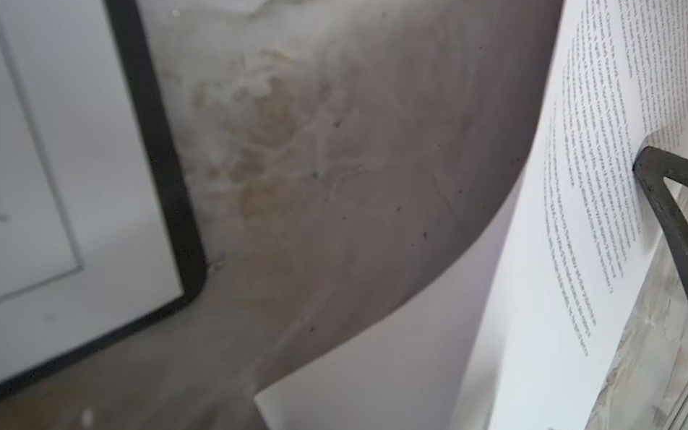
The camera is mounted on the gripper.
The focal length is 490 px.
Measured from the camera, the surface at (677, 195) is 248 millimetres away.
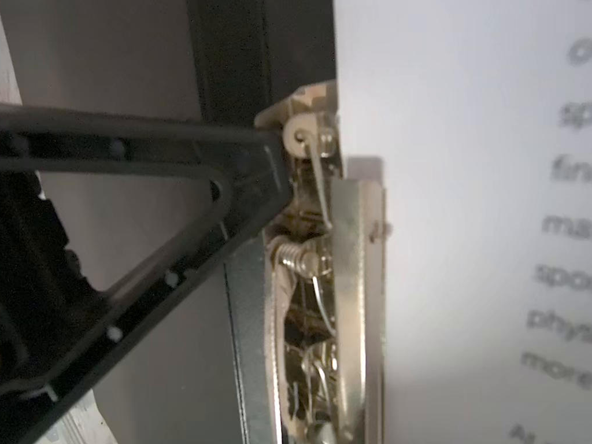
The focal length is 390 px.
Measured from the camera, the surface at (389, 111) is 66 millimetres away.
